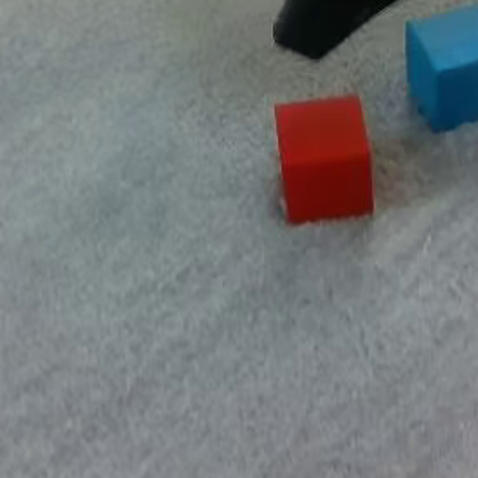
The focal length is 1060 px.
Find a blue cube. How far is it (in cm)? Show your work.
Position in the image: (459, 49)
Opposite edges: (448, 13), (474, 119)
Size in pixels = √((474 − 448)² + (119 − 13)²) = 109 px
Physical size ≈ 4.6 cm
Distance from the camera = focal length × physical size / size in pixels = 1060 × 4.6 / 109 = 44.7 cm
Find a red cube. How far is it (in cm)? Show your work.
Position in the image: (320, 132)
Opposite edges: (318, 99), (333, 218)
Size in pixels = √((333 − 318)² + (218 − 99)²) = 120 px
Physical size ≈ 4.7 cm
Distance from the camera = focal length × physical size / size in pixels = 1060 × 4.7 / 120 = 41.5 cm
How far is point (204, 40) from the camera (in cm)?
50.5
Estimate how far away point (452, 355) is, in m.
0.385
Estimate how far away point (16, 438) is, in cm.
38.0
